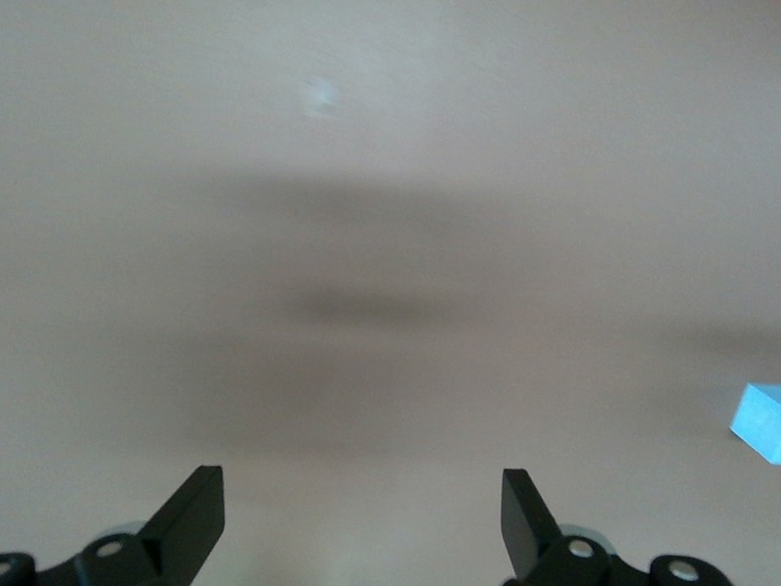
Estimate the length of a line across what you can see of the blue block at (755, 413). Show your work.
True span: about 7.3 cm
Endpoints: (755, 385), (755, 449)
Apparent span = 449 - 385 = 64 px
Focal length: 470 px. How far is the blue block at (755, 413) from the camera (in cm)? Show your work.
Distance from the camera = focal length * true span / apparent span = 470 * 7.3 / 64 = 53.6 cm
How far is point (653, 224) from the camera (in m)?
0.45
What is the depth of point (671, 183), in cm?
43.2
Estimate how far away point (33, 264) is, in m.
0.42
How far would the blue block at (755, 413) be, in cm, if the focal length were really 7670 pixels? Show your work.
Distance from the camera = focal length * true span / apparent span = 7670 * 7.3 / 64 = 874.9 cm
